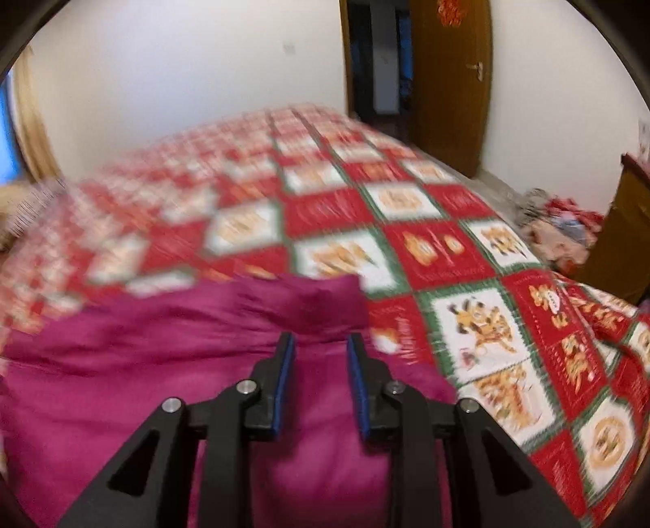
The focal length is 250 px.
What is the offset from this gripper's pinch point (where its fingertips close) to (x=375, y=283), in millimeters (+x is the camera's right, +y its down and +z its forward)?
(44, -30, 66)

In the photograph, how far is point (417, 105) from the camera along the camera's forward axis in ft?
5.847

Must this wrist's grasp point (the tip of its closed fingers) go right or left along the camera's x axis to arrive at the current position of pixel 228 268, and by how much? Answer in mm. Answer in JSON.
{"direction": "left", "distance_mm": 84}

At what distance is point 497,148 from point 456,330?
72.61 inches

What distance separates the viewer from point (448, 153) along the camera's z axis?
5.558 feet

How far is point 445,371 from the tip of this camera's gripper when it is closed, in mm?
85

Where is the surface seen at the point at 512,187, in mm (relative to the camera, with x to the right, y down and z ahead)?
(1329, -602, 1236)

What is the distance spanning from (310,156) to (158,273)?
1.048 ft

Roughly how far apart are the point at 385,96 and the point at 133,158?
3444 millimetres

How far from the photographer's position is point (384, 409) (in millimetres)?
68

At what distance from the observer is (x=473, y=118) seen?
1268mm

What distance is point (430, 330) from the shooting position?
6.34 inches

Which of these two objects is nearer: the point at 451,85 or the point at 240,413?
the point at 240,413

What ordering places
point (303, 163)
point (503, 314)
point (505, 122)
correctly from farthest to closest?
point (505, 122)
point (303, 163)
point (503, 314)

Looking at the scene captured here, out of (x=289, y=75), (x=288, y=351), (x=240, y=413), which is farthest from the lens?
(x=289, y=75)

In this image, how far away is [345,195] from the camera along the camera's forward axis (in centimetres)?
30.1

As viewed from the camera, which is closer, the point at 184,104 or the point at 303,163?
the point at 303,163

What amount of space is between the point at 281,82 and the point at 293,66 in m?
0.162

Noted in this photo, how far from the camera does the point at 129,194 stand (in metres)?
0.419

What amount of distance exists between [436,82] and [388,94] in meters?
1.753

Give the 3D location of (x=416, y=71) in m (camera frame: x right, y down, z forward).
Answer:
(0.883, -1.839, 1.546)

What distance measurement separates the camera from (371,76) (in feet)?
8.425

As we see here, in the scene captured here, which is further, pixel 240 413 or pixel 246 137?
pixel 246 137

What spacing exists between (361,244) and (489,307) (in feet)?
0.429

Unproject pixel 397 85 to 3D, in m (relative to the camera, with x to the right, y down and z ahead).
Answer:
(1.162, -2.786, 2.722)

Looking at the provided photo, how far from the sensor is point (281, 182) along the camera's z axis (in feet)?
1.130

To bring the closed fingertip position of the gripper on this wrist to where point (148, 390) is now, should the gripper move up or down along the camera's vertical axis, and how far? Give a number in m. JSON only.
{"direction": "down", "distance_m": 0.024}
